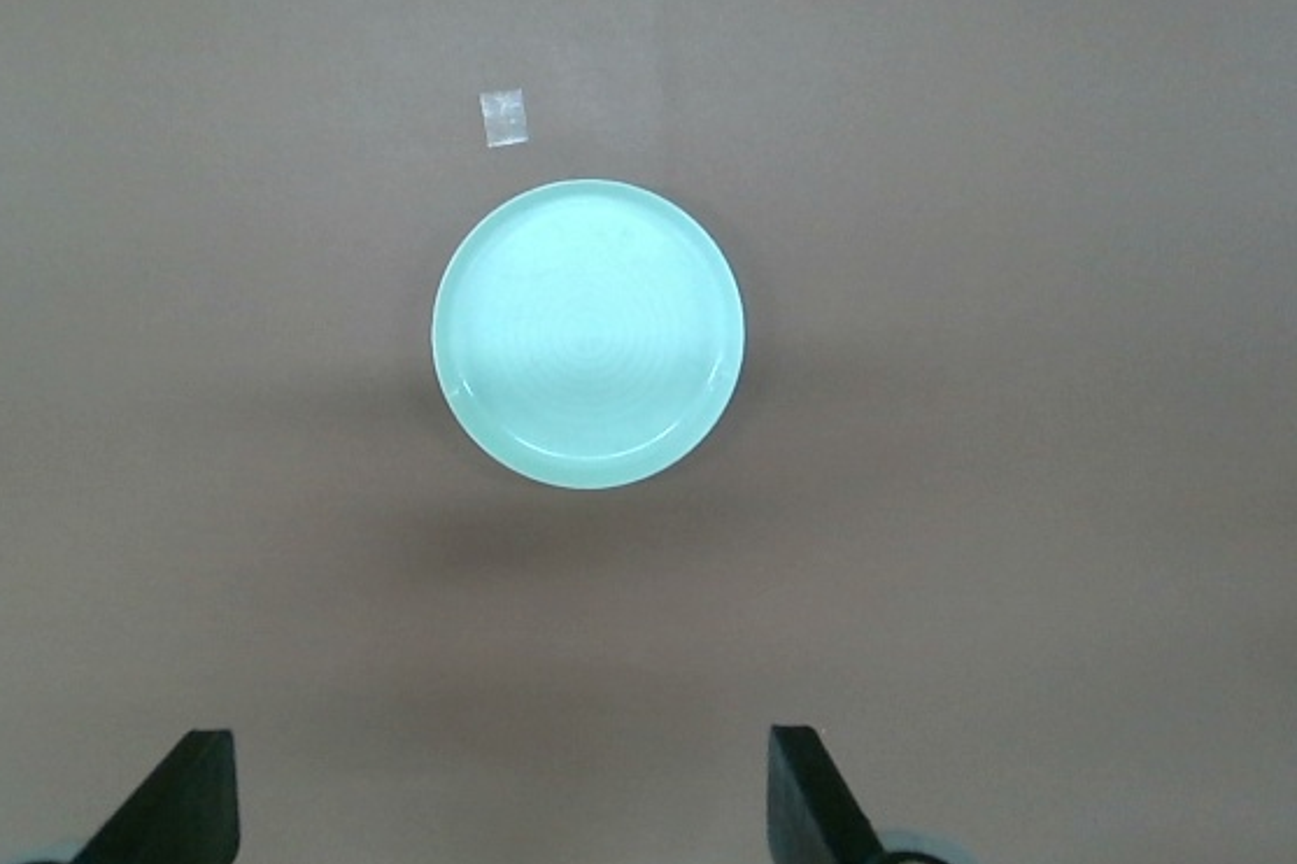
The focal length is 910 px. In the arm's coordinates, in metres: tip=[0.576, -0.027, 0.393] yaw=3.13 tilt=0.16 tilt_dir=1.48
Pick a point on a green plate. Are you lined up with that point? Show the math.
Green plate: at (590, 336)
Spot straight below the gripper: (550, 350)
Gap right in the image ≈ 0.025 m
Gap up in the image ≈ 0.007 m
Image right, in the arm's axes = (cos(yaw), sin(yaw)) = (cos(3.13), sin(3.13)) = (-1.000, 0.012)
Image up, in the arm's axes = (-sin(yaw), cos(yaw)) = (-0.012, -1.000)
Move = gap right × image right + gap up × image up = 0.025 × (-1.000, 0.012) + 0.007 × (-0.012, -1.000) = (-0.025, -0.007) m
New position = tip + move = (0.576, -0.027) + (-0.025, -0.007) = (0.551, -0.034) m
Length of the move = √((-0.025)² + (-0.007)²) = 0.026 m
Lined up (within 0.02 m)? 0.026 ≥ 0.02, so no
